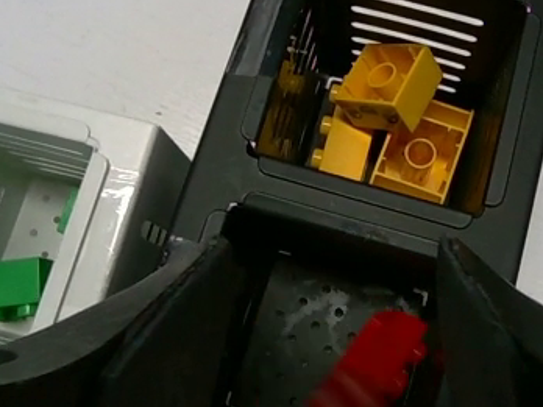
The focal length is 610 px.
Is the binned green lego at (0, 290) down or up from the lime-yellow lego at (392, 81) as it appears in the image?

down

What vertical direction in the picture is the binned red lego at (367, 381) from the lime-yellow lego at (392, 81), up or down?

down

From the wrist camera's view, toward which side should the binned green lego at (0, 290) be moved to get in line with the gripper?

right

